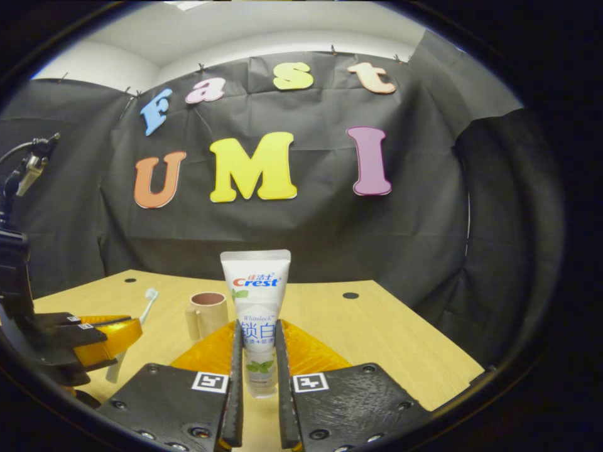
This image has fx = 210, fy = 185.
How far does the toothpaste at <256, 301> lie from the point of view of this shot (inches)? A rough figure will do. 5 inches
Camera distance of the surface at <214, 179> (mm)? 753 millimeters
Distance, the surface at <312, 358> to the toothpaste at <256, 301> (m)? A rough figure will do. 0.06 meters
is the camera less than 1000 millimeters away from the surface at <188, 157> Yes
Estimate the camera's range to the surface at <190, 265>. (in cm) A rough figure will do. 75 centimeters
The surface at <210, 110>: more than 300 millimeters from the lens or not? Yes
